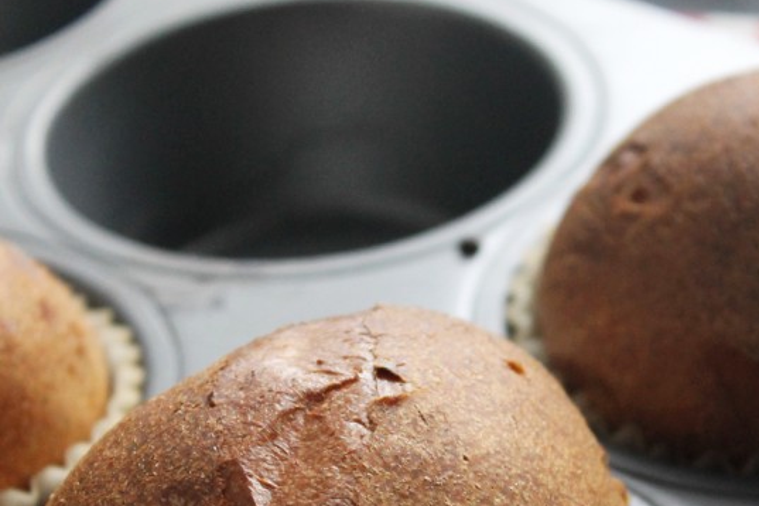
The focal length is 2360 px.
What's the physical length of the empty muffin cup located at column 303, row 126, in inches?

3.1 in

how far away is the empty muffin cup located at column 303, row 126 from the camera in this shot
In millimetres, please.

363 mm

